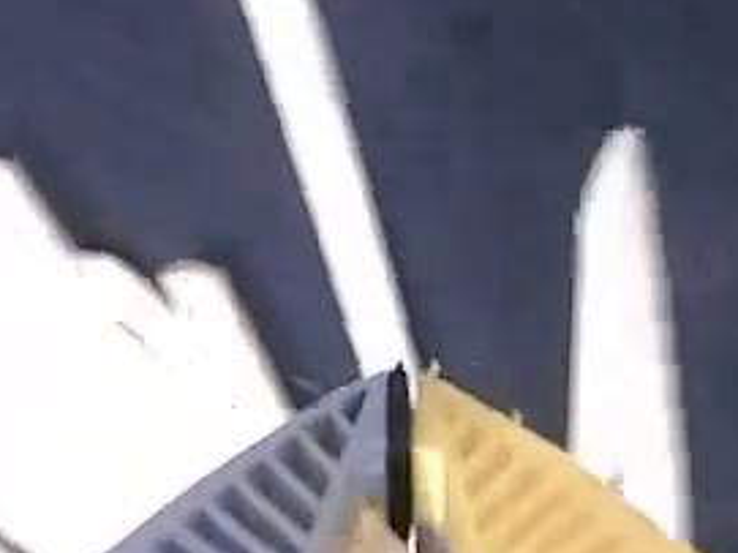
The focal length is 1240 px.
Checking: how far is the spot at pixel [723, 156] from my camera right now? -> 0.202 m
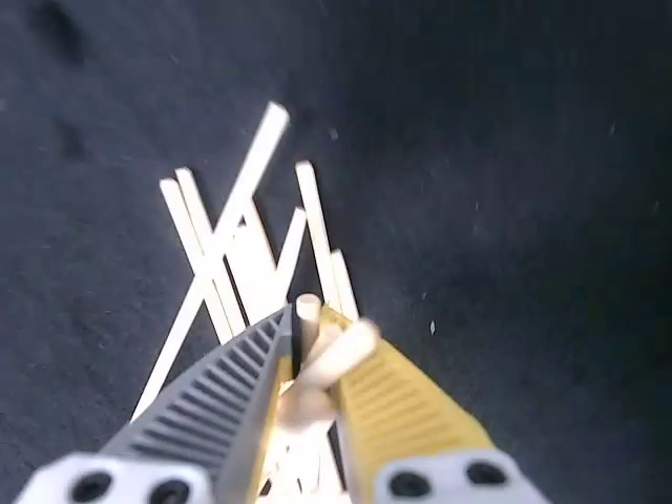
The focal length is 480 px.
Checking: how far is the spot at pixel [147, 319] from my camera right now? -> 0.191 m
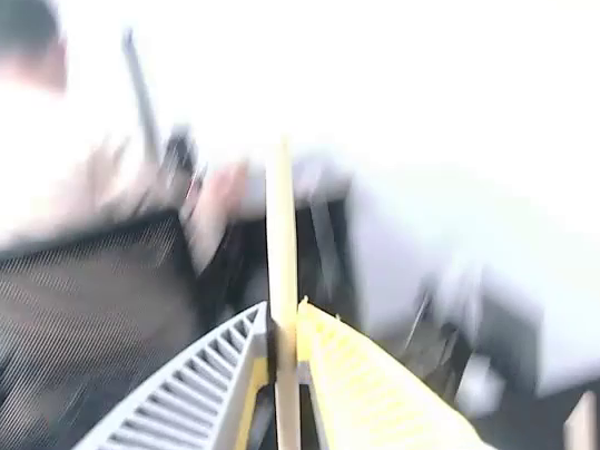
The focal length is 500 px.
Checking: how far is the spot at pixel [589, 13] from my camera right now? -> 0.881 m
